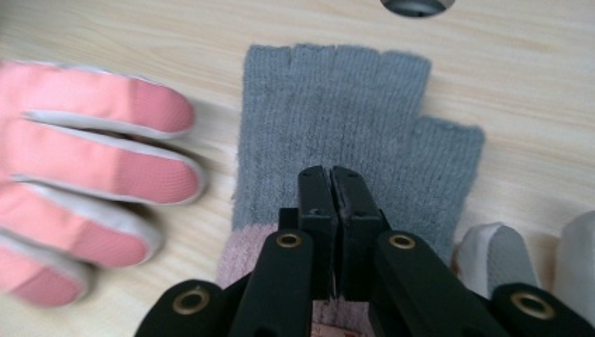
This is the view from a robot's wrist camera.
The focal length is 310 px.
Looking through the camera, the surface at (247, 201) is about 14.2 cm away.
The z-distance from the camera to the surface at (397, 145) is 13.3 cm.
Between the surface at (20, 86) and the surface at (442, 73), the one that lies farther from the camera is the surface at (442, 73).
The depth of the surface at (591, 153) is 14.4 cm.
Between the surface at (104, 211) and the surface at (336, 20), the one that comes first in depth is the surface at (104, 211).
